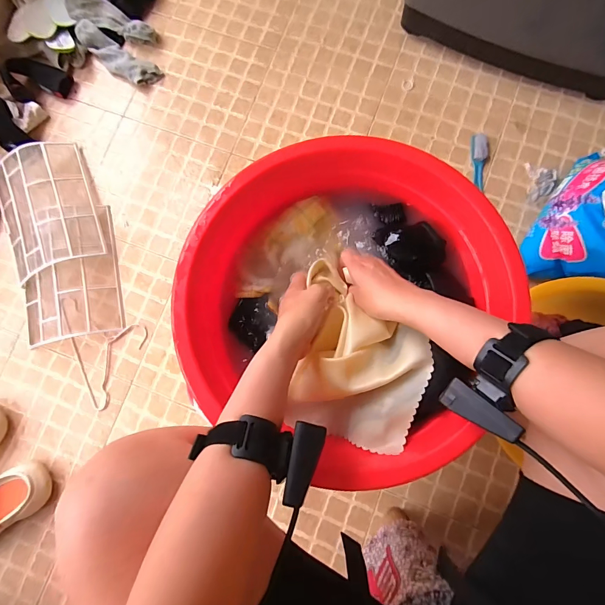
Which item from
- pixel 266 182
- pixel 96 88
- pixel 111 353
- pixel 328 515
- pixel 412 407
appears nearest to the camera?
pixel 412 407

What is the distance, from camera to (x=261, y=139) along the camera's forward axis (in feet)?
2.90

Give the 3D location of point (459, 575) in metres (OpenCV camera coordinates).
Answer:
(0.189, 0.328, 0.425)

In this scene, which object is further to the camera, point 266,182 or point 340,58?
point 340,58

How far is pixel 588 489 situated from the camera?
307 millimetres

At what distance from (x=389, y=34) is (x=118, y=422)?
3.785 feet

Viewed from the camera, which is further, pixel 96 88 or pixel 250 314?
pixel 96 88

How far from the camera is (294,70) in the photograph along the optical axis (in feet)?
2.94

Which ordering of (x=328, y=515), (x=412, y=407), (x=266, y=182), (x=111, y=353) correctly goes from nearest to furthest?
(x=412, y=407), (x=266, y=182), (x=328, y=515), (x=111, y=353)

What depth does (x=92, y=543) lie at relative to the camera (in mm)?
276

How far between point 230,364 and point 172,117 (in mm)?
757

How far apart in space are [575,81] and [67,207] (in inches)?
48.33

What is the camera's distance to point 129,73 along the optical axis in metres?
0.89

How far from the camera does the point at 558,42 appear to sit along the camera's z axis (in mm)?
847

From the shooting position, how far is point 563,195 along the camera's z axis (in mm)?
715

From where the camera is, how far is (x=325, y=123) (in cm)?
87.7

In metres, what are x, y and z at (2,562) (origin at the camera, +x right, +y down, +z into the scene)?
(-0.655, 0.566, 0.772)

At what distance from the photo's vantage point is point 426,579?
0.48 meters

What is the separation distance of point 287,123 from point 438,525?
0.98 m

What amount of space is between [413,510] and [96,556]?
2.184ft

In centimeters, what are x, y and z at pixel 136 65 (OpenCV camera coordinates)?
(-41.7, -59.4, 88.7)

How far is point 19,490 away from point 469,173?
1.26 metres

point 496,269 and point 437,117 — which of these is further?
point 437,117
